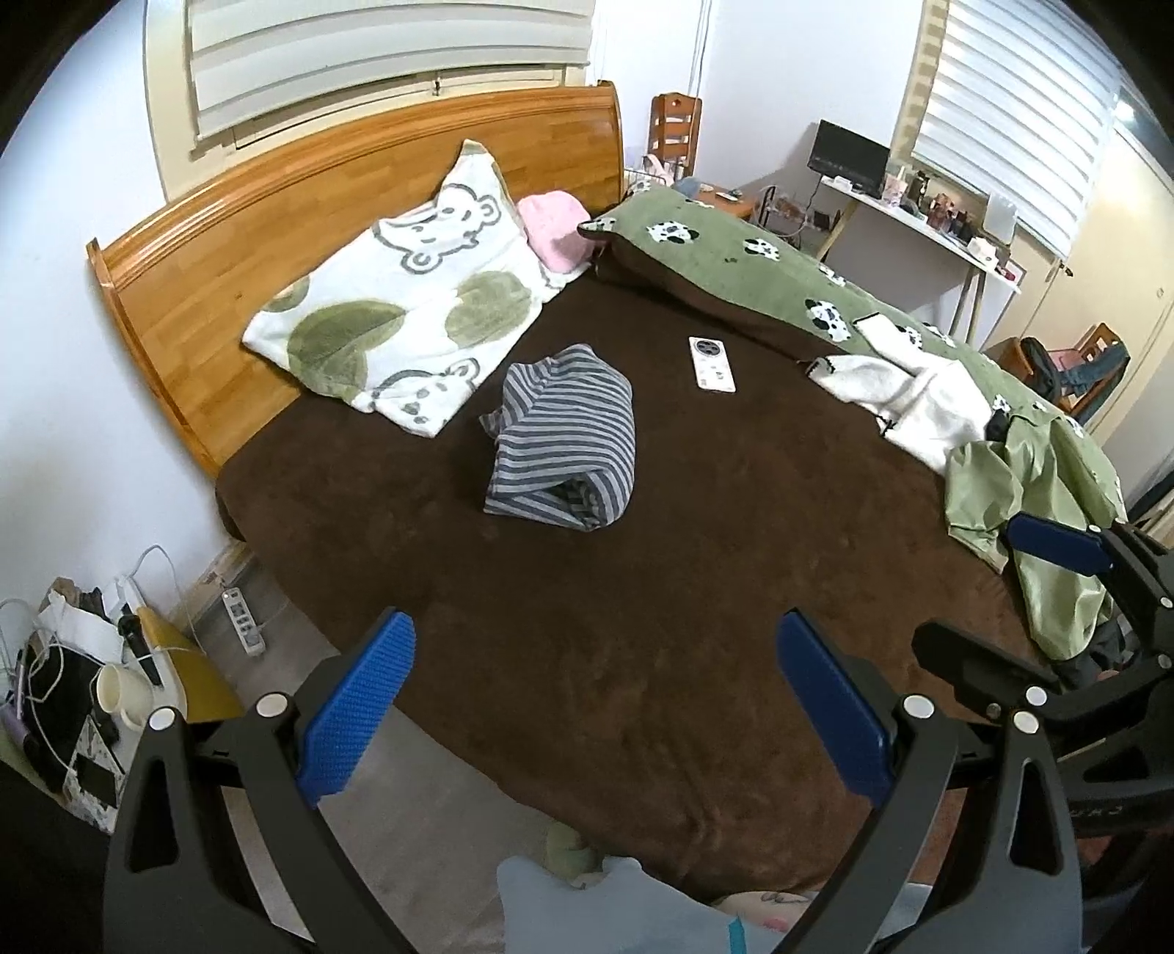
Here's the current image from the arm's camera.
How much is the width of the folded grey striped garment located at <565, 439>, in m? around 0.201 metres
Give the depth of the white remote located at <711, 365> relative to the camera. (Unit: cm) around 86.8 centimetres
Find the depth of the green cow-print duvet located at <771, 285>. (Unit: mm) around 885 millimetres
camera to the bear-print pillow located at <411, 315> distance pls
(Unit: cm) around 74.9 centimetres
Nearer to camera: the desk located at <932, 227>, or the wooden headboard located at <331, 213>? the wooden headboard
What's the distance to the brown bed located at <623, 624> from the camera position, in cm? around 54.4 centimetres
